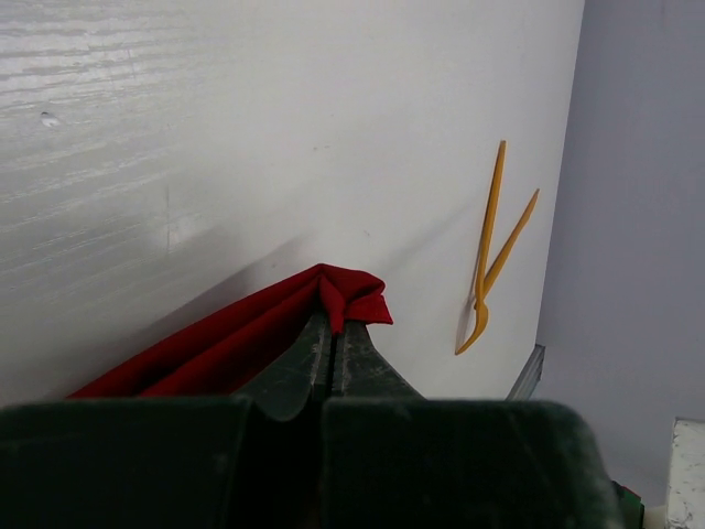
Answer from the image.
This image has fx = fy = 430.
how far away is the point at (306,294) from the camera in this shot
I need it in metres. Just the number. 0.142
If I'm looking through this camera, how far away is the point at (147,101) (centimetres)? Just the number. 11.0
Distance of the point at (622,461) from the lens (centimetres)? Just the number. 71.5
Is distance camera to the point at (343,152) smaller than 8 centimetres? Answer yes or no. no
